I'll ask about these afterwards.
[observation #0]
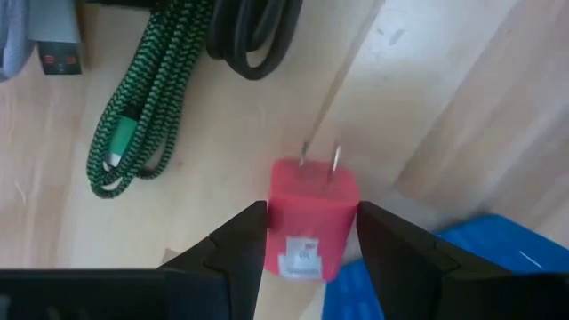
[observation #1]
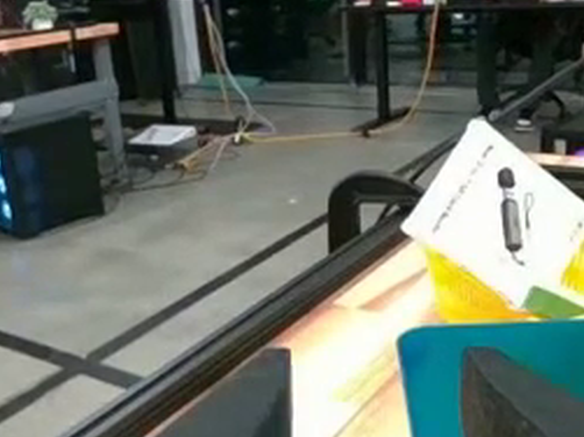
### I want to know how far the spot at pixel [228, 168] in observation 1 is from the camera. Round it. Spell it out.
four hundred five centimetres

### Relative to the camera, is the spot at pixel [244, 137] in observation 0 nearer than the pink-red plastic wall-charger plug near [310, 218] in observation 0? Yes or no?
no

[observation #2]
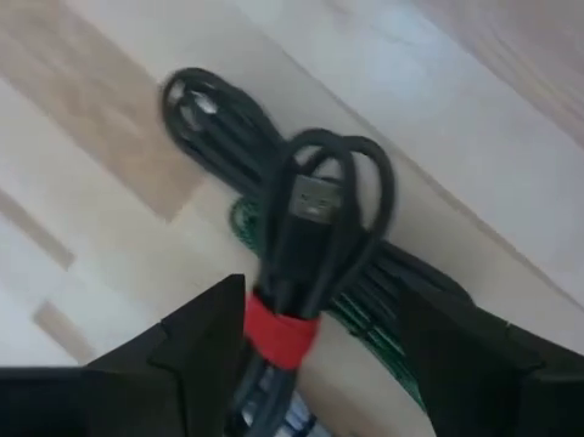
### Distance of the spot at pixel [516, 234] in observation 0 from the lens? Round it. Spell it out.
twelve centimetres

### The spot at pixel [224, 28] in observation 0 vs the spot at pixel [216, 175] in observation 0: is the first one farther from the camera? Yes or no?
no

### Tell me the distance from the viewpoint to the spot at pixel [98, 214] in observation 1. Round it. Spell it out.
three hundred fifty-one centimetres

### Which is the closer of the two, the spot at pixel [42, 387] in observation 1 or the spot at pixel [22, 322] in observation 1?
the spot at pixel [42, 387] in observation 1

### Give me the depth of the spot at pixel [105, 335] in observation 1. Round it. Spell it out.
two hundred thirty-two centimetres

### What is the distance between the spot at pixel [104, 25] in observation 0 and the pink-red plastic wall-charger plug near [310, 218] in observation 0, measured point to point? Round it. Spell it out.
eleven centimetres

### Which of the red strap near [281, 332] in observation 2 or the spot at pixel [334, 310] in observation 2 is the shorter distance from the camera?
the red strap near [281, 332] in observation 2

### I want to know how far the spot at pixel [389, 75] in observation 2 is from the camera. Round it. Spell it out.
sixteen centimetres

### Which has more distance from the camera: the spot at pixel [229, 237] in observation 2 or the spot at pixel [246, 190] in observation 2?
the spot at pixel [229, 237] in observation 2

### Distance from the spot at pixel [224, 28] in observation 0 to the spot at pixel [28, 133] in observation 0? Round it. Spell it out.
eleven centimetres

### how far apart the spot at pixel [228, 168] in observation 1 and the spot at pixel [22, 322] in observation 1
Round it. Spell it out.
one hundred seventy-eight centimetres

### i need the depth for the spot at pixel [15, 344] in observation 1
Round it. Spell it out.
two hundred thirty-one centimetres

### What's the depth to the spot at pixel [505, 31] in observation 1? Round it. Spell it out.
three hundred eighty-seven centimetres

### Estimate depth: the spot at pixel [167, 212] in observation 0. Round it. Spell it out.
fourteen centimetres

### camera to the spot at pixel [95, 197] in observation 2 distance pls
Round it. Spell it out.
eighteen centimetres

